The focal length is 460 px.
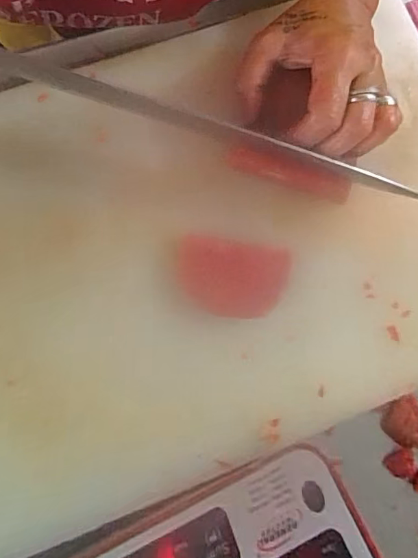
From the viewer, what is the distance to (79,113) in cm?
31.8

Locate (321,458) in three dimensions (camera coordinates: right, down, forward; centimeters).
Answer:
(6.7, 10.0, 31.9)

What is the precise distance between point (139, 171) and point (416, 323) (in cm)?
22.2

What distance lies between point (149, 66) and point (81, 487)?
28.8cm

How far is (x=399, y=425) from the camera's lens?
1.201ft

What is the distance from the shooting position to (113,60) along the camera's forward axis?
0.322 meters

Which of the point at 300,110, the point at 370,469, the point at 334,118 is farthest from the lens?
the point at 370,469

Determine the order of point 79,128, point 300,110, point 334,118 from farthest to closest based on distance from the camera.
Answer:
point 79,128 → point 300,110 → point 334,118

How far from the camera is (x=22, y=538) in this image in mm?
326

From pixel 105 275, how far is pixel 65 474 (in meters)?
0.121

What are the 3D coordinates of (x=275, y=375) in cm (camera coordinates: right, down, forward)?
(4.4, 5.7, 33.7)

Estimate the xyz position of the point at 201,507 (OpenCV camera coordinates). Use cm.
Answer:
(-0.5, 12.7, 32.0)

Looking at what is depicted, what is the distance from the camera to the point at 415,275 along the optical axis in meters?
0.342

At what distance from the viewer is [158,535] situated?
0.318 metres

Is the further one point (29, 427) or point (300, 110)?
point (29, 427)

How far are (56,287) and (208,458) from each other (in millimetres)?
149

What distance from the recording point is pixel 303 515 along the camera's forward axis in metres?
0.307

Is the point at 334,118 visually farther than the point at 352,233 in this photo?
No

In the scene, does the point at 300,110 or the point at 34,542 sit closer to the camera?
the point at 300,110

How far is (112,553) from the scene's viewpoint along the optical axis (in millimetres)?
319

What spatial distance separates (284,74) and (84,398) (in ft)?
0.823

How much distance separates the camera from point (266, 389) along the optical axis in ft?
1.106

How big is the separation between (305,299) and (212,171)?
110 millimetres
